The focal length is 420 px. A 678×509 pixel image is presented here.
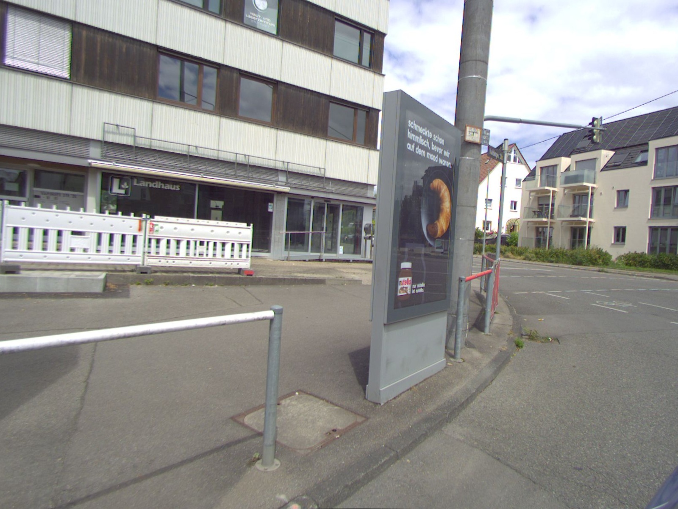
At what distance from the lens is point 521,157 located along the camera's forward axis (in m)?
54.2

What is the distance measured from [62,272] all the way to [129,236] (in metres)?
1.30

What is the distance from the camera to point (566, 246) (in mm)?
35983

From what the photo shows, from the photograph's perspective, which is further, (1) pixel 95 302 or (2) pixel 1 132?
(2) pixel 1 132

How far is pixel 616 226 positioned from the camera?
31892 mm

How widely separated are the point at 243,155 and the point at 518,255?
91.6ft

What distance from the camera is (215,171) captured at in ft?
45.8

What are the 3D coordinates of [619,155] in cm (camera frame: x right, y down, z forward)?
(2254, -764, 3266)

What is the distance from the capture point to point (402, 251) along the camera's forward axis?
3718mm

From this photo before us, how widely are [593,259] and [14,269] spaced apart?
31863 millimetres

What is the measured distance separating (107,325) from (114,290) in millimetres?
2306

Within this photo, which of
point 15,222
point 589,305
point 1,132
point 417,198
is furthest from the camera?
point 1,132

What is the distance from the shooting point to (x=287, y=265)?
12.4 m

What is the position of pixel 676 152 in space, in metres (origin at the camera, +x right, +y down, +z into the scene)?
(24.67, -7.14, 29.46)

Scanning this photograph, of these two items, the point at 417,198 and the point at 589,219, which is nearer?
the point at 417,198

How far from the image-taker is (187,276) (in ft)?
28.4

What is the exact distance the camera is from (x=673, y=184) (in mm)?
28294

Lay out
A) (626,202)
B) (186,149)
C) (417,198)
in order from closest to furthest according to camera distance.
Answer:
(417,198) < (186,149) < (626,202)

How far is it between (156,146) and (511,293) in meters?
11.1

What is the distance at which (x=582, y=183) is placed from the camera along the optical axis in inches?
1326

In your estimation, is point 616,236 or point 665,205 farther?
point 616,236

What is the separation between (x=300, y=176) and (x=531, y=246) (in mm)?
31286

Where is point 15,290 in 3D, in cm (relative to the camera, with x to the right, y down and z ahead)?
(-503, 54, 683)
